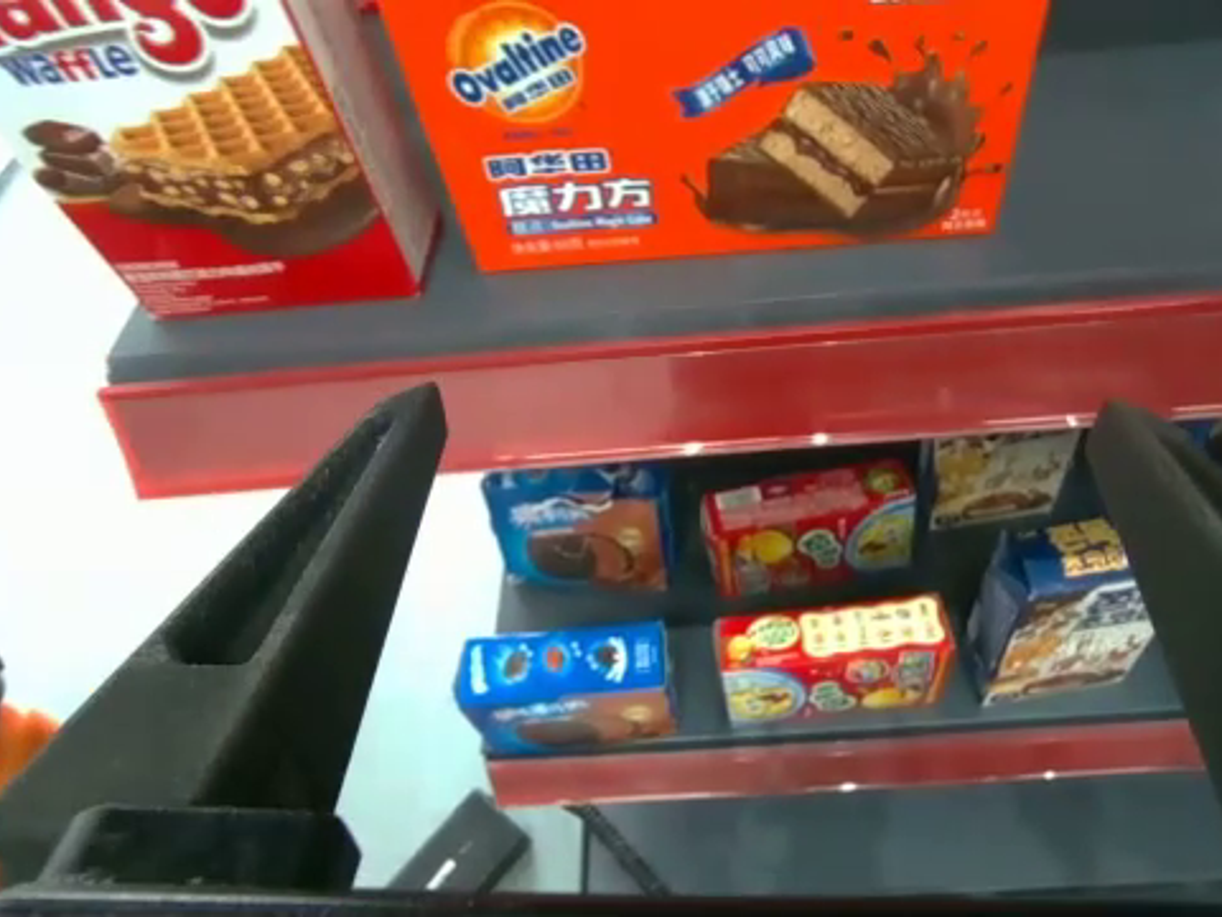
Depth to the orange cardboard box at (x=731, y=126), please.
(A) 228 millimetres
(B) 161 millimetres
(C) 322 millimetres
(A) 228 millimetres
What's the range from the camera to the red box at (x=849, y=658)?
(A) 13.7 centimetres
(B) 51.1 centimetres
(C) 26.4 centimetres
(B) 51.1 centimetres
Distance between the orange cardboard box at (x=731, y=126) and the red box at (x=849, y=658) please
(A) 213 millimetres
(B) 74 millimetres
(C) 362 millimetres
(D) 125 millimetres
(C) 362 millimetres
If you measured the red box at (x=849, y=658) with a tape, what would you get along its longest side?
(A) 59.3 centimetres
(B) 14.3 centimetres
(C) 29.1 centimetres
(B) 14.3 centimetres
